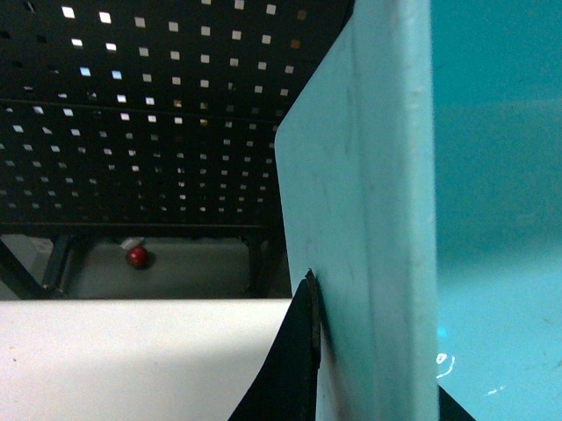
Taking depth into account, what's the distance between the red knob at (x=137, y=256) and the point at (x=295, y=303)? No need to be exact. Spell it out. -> One thousand six hundred eight millimetres.
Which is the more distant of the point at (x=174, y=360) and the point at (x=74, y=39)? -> The point at (x=74, y=39).
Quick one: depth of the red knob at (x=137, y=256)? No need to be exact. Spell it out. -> One thousand five hundred forty-five millimetres.
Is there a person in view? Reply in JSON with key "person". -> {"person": false}
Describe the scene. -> A large, blurry light-blue object with a rounded edge fills the right side of the view, close to the camera. Behind it on the left is a dark panel with rows of small light holes, above a pale surface. A small round red object sits in a grey area between the panel and the pale surface.
